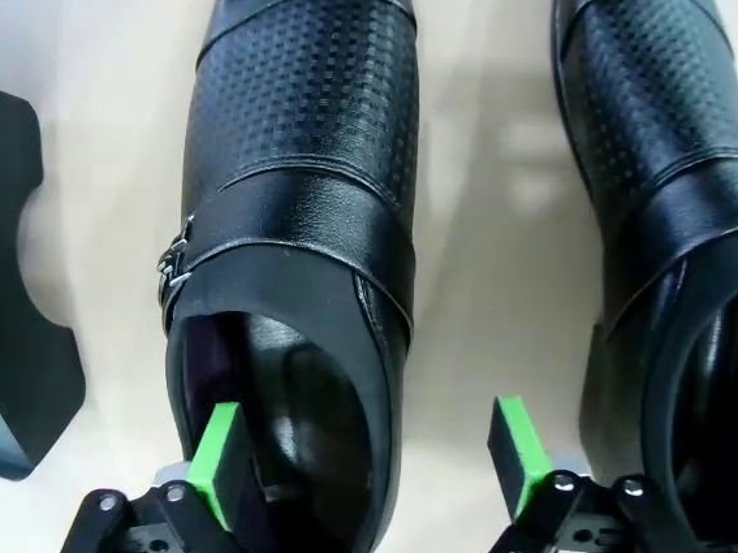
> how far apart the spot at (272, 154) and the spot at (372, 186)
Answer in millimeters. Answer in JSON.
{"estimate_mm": 30}
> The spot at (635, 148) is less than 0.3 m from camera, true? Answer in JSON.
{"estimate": true}
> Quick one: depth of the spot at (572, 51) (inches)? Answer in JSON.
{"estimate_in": 6.0}
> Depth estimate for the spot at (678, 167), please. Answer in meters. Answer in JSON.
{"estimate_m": 0.115}
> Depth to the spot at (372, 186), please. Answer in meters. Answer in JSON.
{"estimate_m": 0.131}
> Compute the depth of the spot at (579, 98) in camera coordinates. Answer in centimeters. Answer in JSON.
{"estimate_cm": 15.2}
